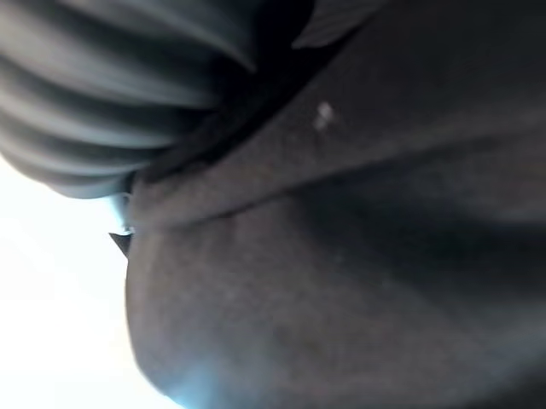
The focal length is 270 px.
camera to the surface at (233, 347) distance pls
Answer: About 6.9 cm from the camera.
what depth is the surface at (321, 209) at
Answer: Somewhere near 5.7 cm.
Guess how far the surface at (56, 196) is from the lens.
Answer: Depth: 9.6 cm.
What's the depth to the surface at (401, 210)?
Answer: About 5.1 cm.
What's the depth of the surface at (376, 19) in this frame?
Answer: Roughly 6.0 cm from the viewpoint.
